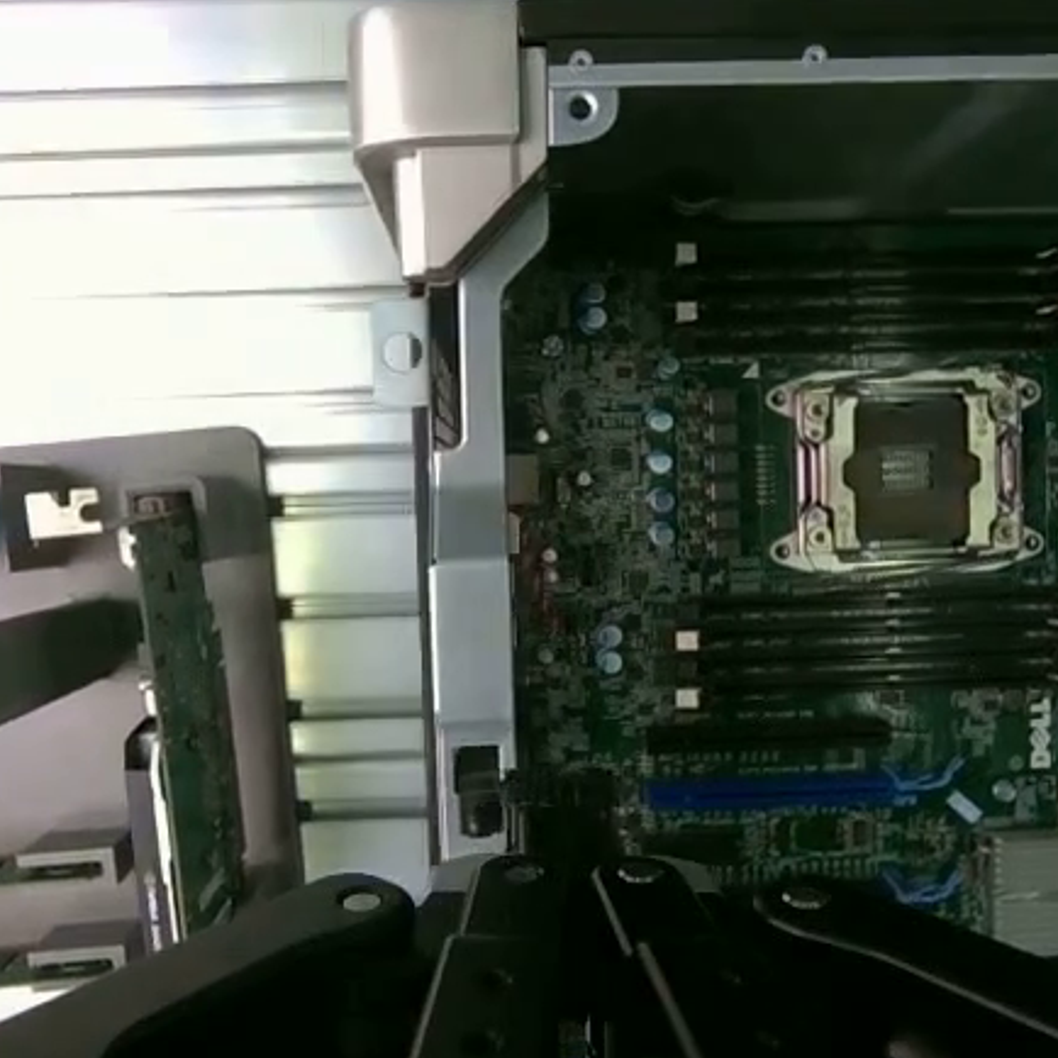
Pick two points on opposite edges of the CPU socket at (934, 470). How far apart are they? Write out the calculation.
True size ≈ 8.4 cm
Endpoints: (797, 472), (1021, 469)
Apparent size = √((1021 − 797)² + (472 − 469)²) = 224 px
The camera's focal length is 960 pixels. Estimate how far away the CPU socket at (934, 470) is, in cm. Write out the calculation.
Distance = focal length × true size / apparent size = 960 × 8.4 / 224 = 36.0 cm
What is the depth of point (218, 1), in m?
0.367
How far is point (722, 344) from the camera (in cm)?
35.3
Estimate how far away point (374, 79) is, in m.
0.205
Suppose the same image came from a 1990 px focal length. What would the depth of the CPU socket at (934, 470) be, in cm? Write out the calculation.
Distance = focal length × true size / apparent size = 1990 × 8.4 / 224 = 74.6 cm
